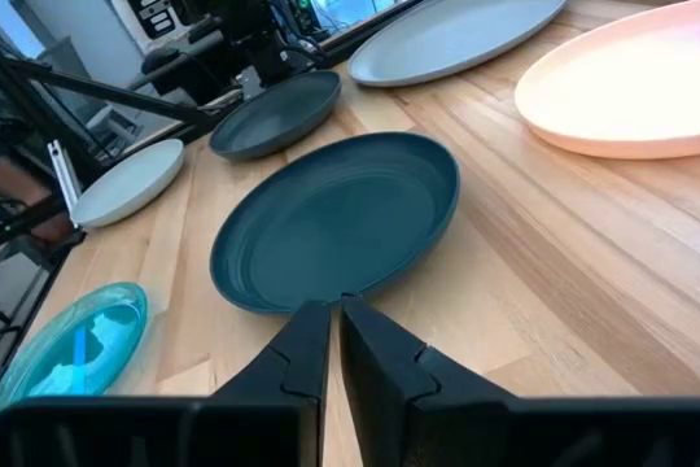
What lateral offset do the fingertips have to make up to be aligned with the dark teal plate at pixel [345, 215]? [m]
About 0.028 m right, I think.
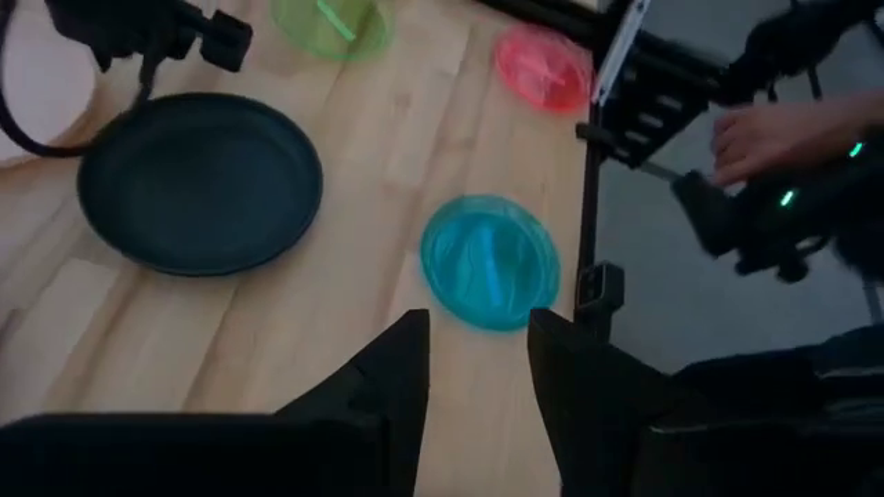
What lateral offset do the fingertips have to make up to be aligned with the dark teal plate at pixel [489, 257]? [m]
About 0.037 m right, I think.
